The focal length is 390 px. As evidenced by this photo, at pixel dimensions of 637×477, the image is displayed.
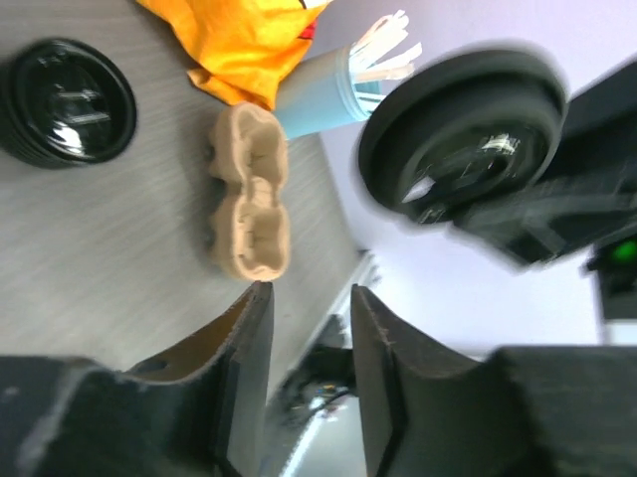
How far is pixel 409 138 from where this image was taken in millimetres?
140

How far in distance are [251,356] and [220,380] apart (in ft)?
0.095

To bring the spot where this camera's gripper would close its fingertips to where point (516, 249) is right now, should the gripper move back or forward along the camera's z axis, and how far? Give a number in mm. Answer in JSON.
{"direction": "forward", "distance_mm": 64}

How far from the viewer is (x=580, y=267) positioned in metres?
0.714

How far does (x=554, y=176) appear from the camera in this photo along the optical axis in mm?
210

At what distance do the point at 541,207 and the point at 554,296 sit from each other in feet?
2.305

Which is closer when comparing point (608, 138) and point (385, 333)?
point (385, 333)

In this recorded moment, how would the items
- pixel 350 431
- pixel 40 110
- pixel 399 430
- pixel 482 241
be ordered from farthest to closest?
pixel 350 431, pixel 40 110, pixel 482 241, pixel 399 430

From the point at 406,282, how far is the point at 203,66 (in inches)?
24.69

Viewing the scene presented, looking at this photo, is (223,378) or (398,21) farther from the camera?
(398,21)

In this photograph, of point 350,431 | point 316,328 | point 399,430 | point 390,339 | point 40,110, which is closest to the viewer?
point 399,430

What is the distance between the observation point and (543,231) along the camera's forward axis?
20.0 cm

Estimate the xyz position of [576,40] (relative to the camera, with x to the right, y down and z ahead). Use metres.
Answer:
(0.368, -0.287, 0.552)

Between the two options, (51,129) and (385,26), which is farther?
(385,26)

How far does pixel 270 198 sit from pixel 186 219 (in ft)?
0.343

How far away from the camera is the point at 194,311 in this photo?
456 millimetres

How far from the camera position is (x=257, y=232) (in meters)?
0.515

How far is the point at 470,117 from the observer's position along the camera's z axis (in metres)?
0.133

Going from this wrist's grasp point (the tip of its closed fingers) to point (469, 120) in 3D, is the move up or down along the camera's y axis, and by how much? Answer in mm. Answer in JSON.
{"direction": "up", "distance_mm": 60}

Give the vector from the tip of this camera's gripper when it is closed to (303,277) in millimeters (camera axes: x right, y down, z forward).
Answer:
(-24, 44, 504)

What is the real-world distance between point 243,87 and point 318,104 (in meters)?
0.105

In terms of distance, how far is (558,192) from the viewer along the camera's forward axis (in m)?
0.176

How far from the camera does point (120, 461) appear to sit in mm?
40

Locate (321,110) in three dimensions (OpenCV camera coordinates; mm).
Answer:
(4, -183, 550)

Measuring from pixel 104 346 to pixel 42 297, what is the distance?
7.2 cm

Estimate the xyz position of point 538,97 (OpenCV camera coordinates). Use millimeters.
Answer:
(79, -51, 139)

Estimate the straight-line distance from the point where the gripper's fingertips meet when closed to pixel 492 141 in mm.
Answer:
91
